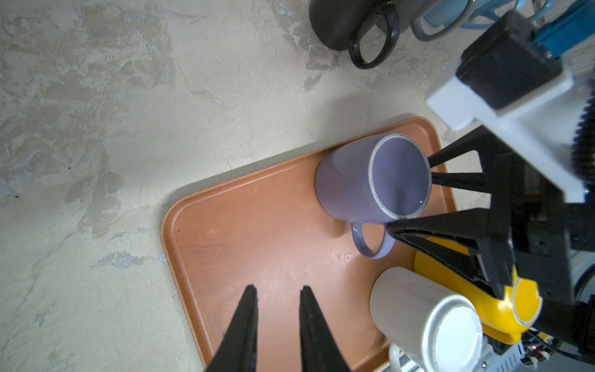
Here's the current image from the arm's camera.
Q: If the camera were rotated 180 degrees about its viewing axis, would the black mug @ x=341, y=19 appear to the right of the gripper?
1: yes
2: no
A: 2
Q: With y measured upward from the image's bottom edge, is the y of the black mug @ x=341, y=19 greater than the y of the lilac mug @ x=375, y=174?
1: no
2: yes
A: 2
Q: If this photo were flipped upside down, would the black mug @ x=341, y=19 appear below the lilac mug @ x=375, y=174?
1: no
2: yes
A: 2
